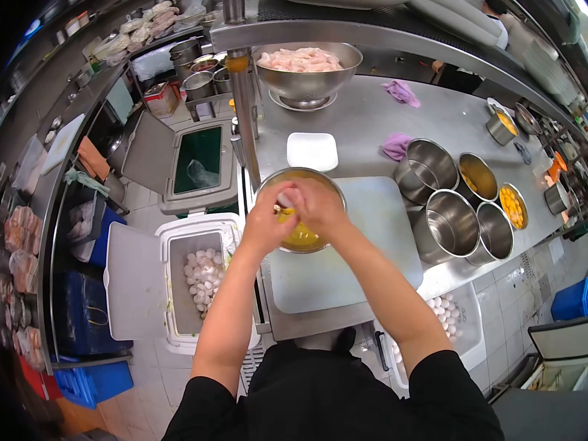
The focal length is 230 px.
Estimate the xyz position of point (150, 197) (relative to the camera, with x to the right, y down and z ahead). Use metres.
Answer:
(-1.294, -0.206, 1.714)

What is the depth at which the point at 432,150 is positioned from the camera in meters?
0.616

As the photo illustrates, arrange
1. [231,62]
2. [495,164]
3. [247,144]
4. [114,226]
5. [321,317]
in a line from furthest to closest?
[495,164] > [114,226] > [321,317] > [247,144] > [231,62]

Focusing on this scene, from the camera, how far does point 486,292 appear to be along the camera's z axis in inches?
56.53

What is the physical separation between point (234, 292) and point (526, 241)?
1173 millimetres

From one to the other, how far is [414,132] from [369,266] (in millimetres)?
728

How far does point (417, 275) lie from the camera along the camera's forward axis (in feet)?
1.728

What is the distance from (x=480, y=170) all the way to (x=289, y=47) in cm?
91.5

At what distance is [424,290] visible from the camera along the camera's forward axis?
0.537 metres

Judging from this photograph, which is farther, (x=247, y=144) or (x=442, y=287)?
(x=442, y=287)

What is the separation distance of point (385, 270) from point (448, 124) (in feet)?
3.085

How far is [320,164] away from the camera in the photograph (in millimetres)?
629

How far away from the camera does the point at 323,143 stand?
65.9 cm

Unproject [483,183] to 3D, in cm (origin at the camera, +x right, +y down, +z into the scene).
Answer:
(73.7, -15.0, 64.6)

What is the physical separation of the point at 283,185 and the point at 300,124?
0.493 meters

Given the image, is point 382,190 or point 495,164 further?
point 495,164

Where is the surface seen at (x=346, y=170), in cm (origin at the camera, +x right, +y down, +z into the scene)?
(17.0, -16.3, 71.2)

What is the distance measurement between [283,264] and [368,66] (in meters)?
2.080

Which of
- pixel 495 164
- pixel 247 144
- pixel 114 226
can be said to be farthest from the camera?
pixel 495 164

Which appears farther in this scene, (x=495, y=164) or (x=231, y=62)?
(x=495, y=164)

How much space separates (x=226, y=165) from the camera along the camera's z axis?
897mm

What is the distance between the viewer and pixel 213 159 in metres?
1.211

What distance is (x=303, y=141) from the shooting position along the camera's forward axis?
0.656m
